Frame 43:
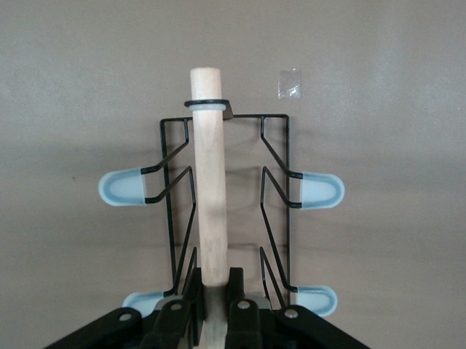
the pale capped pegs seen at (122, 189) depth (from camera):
145 millimeters
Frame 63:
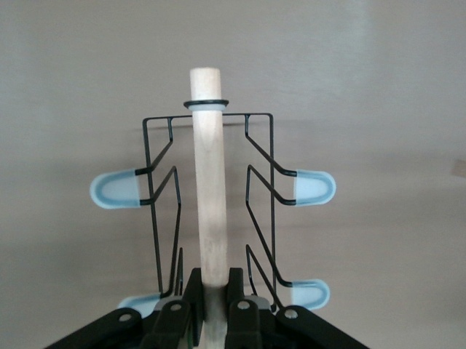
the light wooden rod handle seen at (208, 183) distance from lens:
124 millimeters
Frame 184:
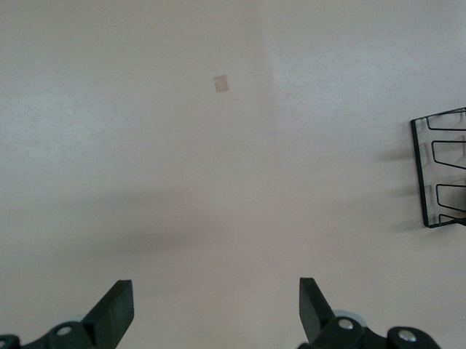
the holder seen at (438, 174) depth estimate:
568 millimeters
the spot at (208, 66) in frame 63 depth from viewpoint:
351 millimeters
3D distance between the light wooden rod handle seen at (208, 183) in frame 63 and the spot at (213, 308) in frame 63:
61 millimeters
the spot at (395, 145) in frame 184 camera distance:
558 millimeters
